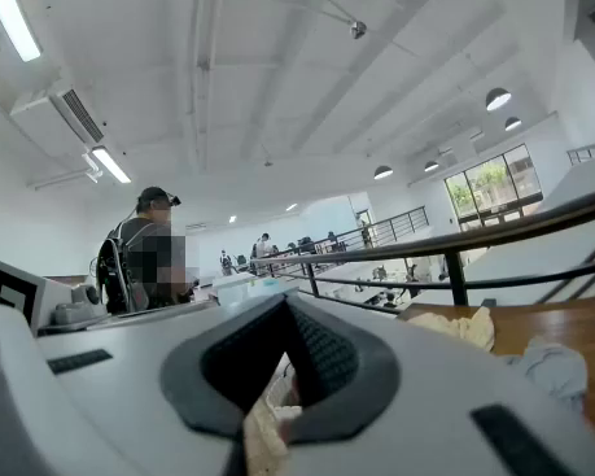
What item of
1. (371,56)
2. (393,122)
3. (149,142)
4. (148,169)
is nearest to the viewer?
(371,56)

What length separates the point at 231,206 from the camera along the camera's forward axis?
4574mm

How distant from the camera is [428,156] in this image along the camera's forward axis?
5483 millimetres

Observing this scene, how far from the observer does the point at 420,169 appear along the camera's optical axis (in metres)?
5.86

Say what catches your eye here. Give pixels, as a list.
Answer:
- cream garment [456, 324]
- dark railing [507, 249]
- blue-grey garment [554, 372]
- cap [154, 195]

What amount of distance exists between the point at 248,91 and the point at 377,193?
5.01 m

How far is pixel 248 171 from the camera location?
15.070 feet

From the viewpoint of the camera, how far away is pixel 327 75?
250.5 cm

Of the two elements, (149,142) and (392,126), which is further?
(392,126)

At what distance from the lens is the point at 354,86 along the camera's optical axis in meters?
2.82

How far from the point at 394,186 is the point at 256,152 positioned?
15.613 ft

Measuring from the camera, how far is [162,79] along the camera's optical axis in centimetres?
167.7

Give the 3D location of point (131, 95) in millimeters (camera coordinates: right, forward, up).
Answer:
(-2264, 1681, 1820)

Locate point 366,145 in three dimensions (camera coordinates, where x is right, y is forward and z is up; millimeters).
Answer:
(2075, 5207, 2669)

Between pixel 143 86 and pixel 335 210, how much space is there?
19.048 ft

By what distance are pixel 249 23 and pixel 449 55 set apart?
359.4 cm

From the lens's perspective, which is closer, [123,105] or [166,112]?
[123,105]

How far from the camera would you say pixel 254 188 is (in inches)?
186.05
